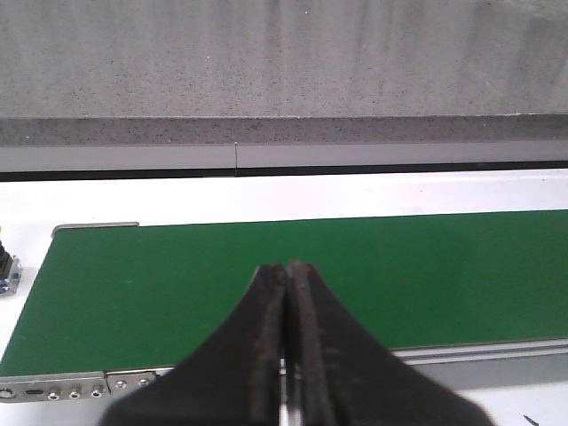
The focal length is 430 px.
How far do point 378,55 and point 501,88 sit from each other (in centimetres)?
19.5

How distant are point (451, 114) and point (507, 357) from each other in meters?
0.32

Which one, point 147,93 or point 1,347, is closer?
point 1,347

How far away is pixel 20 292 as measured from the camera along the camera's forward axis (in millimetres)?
440

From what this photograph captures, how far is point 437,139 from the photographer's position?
58.8cm

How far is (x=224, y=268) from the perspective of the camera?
38.6 cm

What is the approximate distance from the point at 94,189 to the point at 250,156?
206mm

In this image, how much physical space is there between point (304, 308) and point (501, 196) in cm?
58.2

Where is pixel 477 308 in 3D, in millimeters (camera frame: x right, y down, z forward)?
(160, 95, 362)

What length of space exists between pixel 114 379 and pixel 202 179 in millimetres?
319

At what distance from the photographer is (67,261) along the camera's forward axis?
0.39 meters

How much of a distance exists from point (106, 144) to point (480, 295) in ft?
1.48

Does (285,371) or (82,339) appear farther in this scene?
(82,339)

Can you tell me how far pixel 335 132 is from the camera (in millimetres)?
566

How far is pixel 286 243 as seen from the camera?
1.359ft

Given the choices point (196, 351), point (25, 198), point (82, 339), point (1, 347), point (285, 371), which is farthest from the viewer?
point (25, 198)

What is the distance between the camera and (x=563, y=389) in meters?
0.38

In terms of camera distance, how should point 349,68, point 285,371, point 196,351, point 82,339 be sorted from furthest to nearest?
point 349,68, point 82,339, point 285,371, point 196,351

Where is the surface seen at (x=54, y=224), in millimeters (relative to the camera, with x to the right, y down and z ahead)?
(-269, 37, 513)

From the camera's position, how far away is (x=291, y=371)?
93mm

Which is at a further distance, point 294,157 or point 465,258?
point 294,157

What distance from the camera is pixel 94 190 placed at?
564mm

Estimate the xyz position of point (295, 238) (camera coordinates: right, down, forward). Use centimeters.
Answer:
(1.1, 4.3, 42.0)
